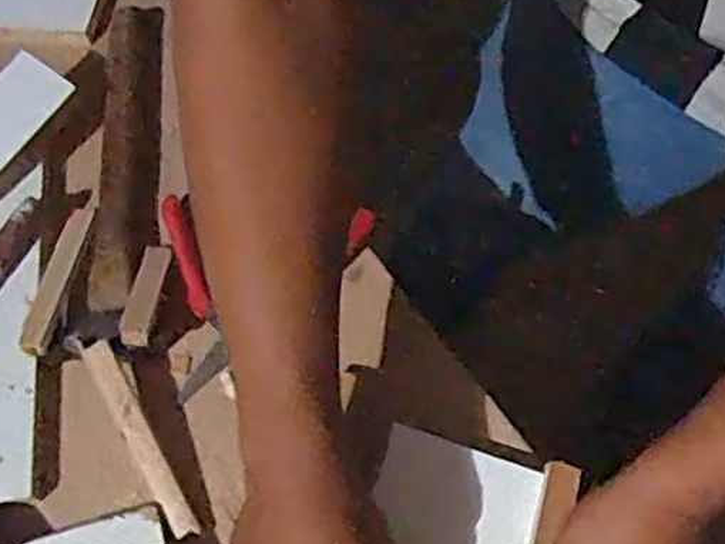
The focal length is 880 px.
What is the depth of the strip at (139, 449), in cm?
57.1
